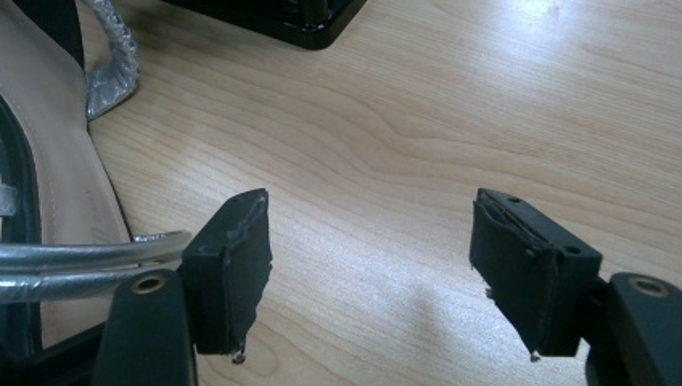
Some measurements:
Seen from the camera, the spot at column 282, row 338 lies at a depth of 13.7 centimeters.
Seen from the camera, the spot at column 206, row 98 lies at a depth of 19.8 centimeters.
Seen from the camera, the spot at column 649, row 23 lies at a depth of 21.0 centimeters.
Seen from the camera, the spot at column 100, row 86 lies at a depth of 19.7 centimeters.
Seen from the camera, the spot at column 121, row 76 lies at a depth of 19.6 centimeters.
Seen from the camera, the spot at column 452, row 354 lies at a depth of 13.2 centimeters.
